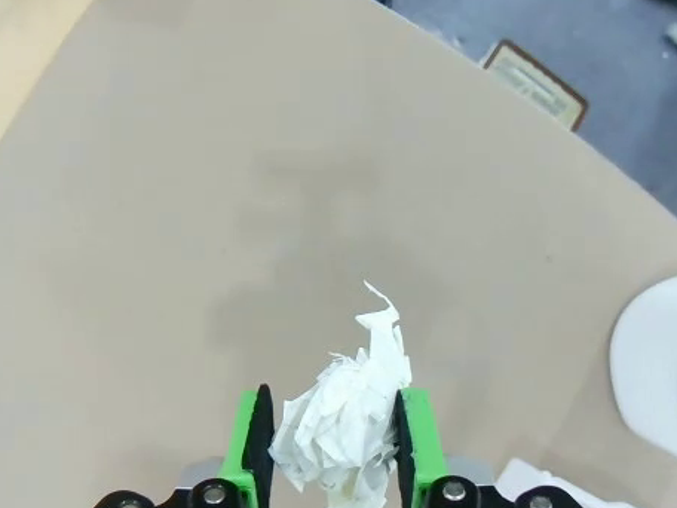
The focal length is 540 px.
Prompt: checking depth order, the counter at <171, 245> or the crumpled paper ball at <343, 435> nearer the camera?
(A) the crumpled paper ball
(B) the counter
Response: (A) the crumpled paper ball

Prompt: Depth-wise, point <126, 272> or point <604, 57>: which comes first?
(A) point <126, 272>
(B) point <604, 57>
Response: (A) point <126, 272>

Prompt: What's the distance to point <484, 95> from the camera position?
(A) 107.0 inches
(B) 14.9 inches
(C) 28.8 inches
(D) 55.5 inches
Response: (B) 14.9 inches

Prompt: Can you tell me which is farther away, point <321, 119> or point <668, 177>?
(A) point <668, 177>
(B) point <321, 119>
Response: (A) point <668, 177>

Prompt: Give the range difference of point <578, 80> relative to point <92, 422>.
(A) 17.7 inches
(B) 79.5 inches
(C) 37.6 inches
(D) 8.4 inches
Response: (C) 37.6 inches

